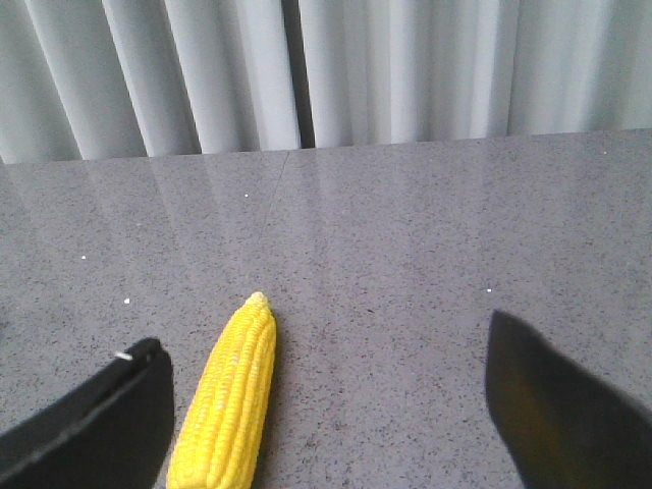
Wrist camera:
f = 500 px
| farther from camera (the spot at column 547, row 421 vs the spot at column 34, row 55) | The spot at column 34, row 55 |
| farther from camera (the spot at column 566, row 288 vs the spot at column 69, row 288) | The spot at column 69, row 288 |
| the spot at column 579, row 123 z distance from camera | 70.4 centimetres |
| the spot at column 21, row 114 z distance from camera | 77.9 centimetres |
| the spot at column 614, row 121 camera distance | 71.6 centimetres |
| 3D dist the spot at column 69, row 288 to the spot at column 21, row 114 | 41.9 centimetres |
